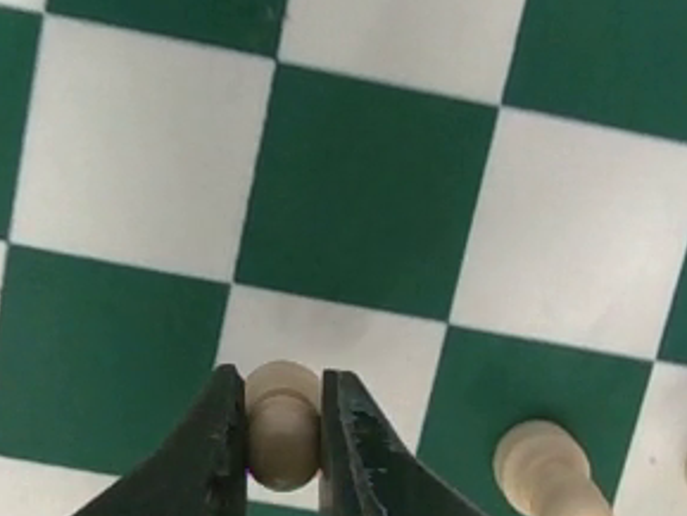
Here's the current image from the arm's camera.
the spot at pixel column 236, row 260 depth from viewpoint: 16.9 cm
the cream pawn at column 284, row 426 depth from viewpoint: 13.6 cm
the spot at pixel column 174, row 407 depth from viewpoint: 17.3 cm
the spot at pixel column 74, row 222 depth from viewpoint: 16.6 cm
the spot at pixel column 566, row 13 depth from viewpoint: 16.7 cm
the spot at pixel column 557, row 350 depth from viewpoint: 17.8 cm
